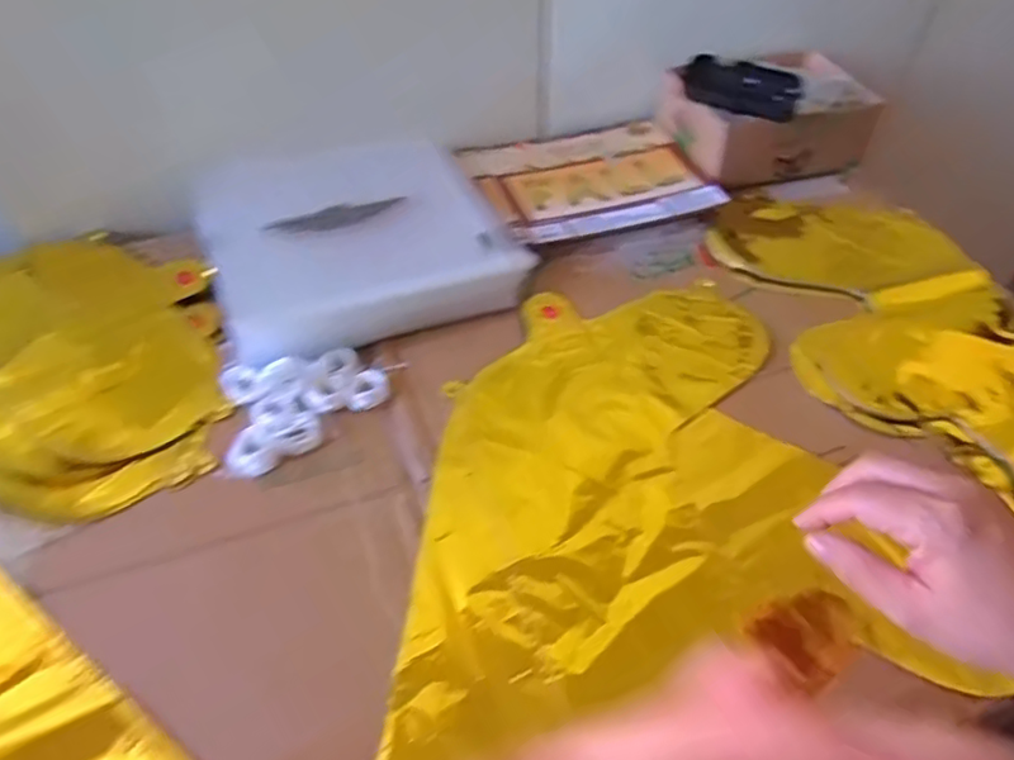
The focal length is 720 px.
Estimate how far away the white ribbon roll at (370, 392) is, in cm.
49.2
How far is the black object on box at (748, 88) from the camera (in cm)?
66.4
